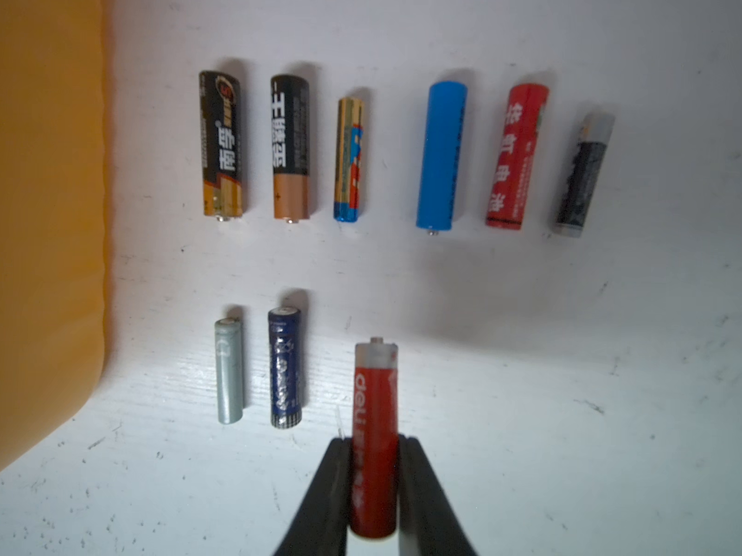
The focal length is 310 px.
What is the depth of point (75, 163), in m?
0.110
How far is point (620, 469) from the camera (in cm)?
14.2
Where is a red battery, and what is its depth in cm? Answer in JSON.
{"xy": [528, 97], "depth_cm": 10.7}
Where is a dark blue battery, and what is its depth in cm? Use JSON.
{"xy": [448, 93], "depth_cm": 10.8}
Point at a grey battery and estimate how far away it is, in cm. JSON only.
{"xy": [596, 130], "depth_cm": 11.2}
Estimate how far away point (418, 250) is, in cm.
12.9
